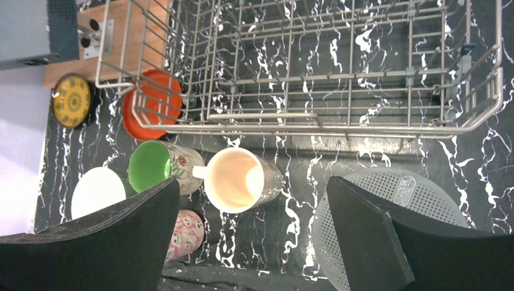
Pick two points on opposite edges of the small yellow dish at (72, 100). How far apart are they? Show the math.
True size ~ 15.3 cm
Opposite edges: (71, 73), (71, 128)
Size in the image = 128 - 73 = 55 px
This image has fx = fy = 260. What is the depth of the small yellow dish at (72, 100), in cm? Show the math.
Depth = focal length * true size / size in the image = 260 * 15.3 / 55 = 72.3 cm
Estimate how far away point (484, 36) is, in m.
0.404
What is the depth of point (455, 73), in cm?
41.2
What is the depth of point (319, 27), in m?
0.505
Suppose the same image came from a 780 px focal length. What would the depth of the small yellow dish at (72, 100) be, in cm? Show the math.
Depth = focal length * true size / size in the image = 780 * 15.3 / 55 = 217.0 cm
